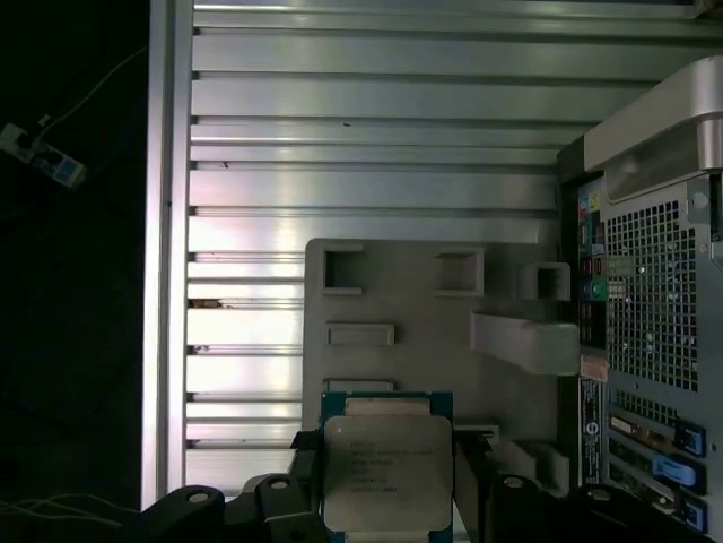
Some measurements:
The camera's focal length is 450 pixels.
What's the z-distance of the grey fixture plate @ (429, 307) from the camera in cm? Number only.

37.9

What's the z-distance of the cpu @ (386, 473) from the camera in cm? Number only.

14.3

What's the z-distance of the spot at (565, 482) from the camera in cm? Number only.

35.0

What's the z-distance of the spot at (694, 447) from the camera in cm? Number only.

24.3

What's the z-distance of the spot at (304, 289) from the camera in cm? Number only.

37.8

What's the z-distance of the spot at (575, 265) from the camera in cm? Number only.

37.3

